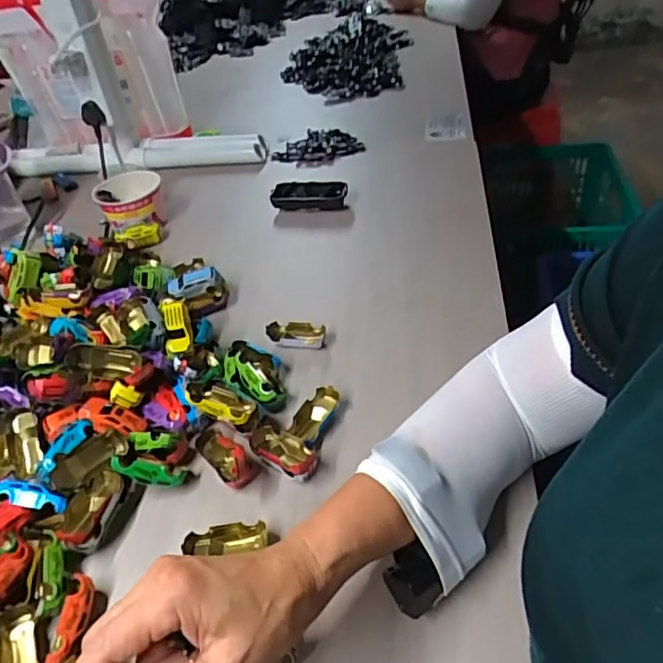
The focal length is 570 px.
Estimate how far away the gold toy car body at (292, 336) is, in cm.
61.0
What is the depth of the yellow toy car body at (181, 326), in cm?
58.5
